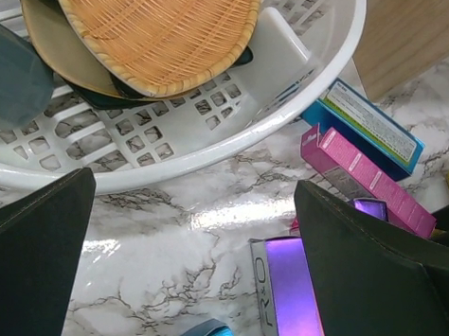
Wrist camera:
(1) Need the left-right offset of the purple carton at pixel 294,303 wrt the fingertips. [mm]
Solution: Probably 84 mm to the right.
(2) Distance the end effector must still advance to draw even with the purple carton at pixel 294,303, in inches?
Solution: That'd be 0.7 in.
